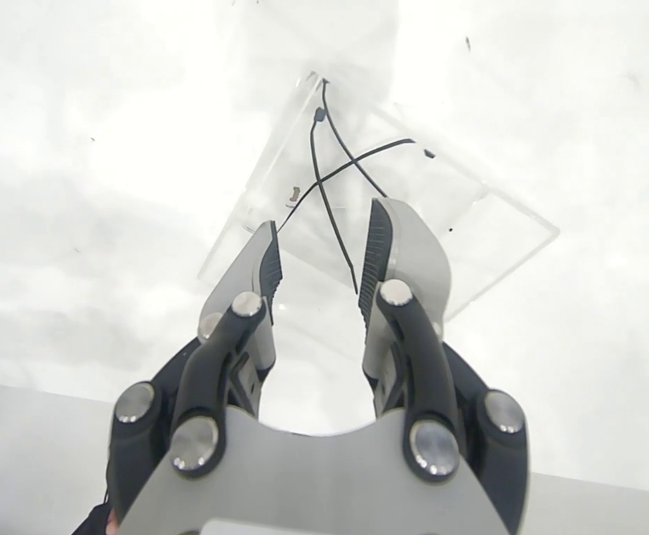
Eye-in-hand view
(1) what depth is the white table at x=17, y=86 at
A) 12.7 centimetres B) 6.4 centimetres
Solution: A
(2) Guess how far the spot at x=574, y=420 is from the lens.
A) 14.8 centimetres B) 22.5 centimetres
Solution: B
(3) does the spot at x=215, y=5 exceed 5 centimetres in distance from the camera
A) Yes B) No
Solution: A
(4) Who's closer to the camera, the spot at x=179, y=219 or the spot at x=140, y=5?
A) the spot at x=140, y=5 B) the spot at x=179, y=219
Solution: A
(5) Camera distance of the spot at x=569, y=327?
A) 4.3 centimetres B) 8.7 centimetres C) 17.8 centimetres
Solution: C
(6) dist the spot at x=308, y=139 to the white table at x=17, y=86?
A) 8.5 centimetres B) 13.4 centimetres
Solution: B
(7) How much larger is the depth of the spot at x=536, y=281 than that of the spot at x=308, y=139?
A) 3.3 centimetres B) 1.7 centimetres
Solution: A
